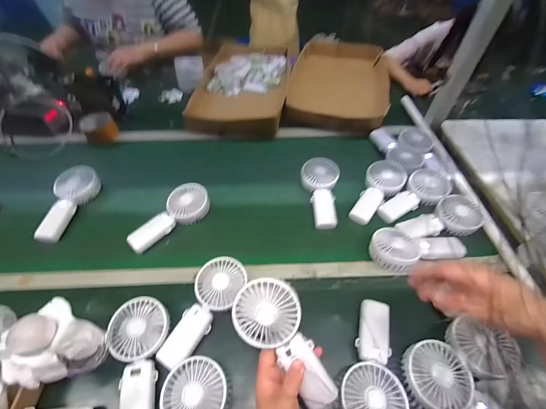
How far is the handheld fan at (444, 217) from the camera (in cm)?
58.1
